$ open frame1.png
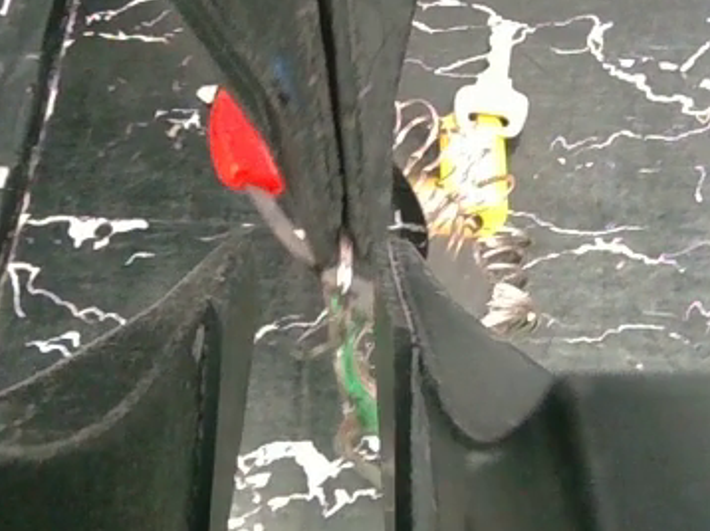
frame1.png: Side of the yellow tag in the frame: right.
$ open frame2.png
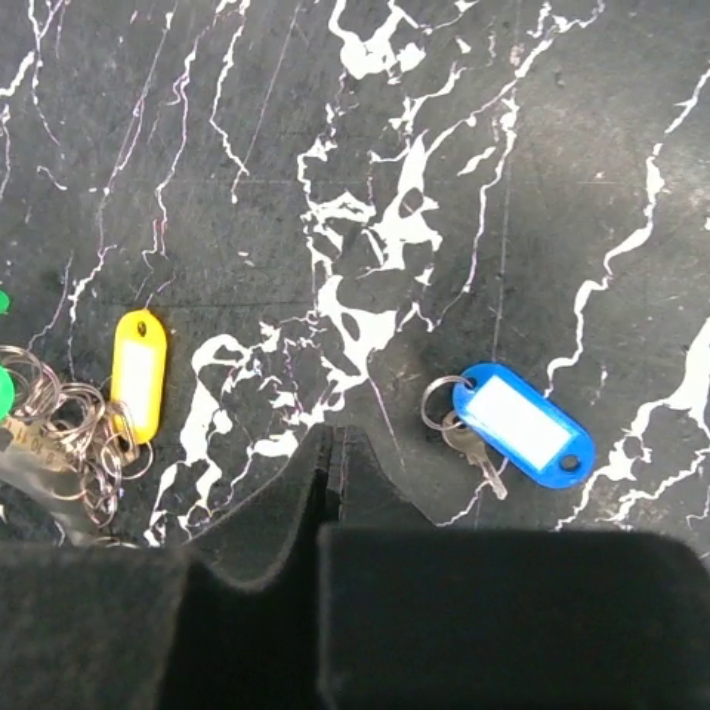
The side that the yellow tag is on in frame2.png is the left.
